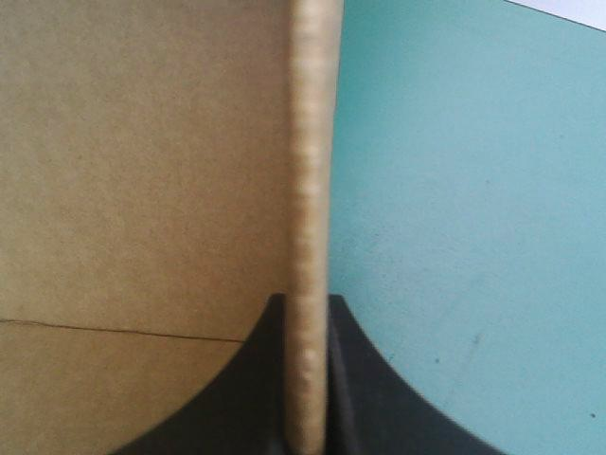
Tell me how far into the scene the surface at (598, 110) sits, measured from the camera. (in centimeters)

Maybe 46.1 cm.

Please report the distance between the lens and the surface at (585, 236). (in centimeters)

It's 41.8 cm away.

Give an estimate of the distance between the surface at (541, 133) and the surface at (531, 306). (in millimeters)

Looks like 170 mm.

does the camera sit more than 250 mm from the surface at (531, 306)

yes

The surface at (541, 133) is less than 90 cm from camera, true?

yes

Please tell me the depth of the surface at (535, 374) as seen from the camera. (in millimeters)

It's 382 mm away.

